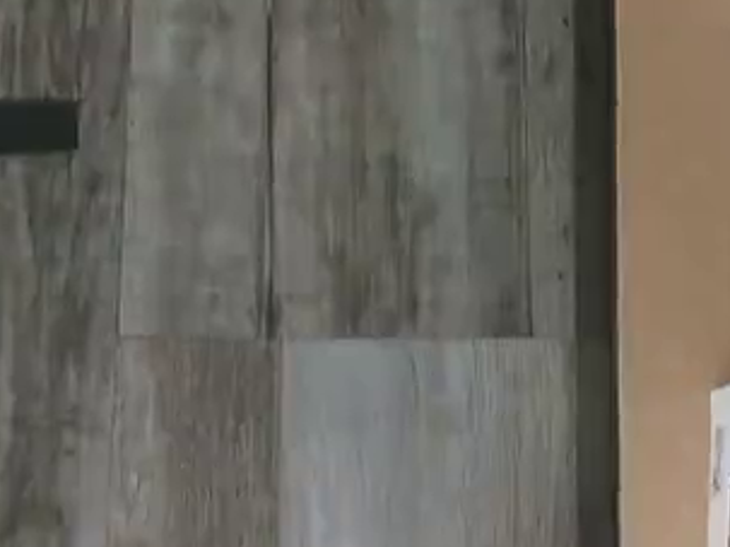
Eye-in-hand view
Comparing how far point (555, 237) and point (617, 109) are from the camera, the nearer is point (617, 109).
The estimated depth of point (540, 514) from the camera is 469 mm.
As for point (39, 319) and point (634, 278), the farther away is point (39, 319).
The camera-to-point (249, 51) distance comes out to 492 mm.
